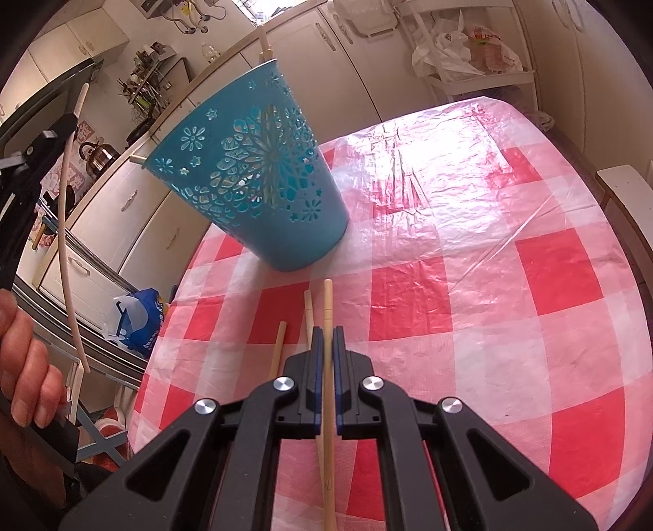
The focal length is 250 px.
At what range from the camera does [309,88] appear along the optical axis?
83.1 centimetres

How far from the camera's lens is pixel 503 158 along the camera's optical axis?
179 millimetres

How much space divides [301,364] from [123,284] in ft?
3.078

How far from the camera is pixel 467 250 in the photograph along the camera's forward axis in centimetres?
15.7

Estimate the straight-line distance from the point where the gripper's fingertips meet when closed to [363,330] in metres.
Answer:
0.043

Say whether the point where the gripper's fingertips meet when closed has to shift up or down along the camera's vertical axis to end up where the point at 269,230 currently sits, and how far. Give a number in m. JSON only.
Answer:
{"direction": "up", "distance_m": 0.070}

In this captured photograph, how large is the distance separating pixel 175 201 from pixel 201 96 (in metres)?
0.613

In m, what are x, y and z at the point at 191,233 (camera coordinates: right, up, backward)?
(-0.803, 0.234, -1.304)

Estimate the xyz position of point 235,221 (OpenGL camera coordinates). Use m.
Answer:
(-0.070, 0.039, -0.178)

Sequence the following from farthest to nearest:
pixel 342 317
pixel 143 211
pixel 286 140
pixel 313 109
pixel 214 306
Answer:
pixel 143 211
pixel 313 109
pixel 214 306
pixel 342 317
pixel 286 140

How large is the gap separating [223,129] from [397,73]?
0.962 m

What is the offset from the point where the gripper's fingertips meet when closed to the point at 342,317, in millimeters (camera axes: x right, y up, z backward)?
(9, 5, -51)

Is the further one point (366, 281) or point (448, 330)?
point (366, 281)

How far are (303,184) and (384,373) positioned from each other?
142 mm

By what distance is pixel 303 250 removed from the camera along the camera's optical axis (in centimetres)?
21.4

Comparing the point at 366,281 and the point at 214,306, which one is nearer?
the point at 366,281

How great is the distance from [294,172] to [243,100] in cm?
6.5

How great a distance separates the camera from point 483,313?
0.422 feet

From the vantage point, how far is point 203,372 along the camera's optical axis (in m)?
0.213

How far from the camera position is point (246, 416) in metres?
0.062

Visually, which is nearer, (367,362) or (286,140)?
(367,362)

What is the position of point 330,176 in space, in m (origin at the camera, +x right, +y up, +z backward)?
(0.002, 0.084, -0.206)

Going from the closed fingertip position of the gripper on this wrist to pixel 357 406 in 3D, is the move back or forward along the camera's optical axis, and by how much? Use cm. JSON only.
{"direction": "back", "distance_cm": 5.6}

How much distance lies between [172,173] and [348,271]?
0.152m

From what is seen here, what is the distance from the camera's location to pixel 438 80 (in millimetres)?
553

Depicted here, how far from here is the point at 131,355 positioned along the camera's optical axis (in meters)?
0.515

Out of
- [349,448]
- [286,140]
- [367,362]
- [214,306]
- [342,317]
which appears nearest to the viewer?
[367,362]
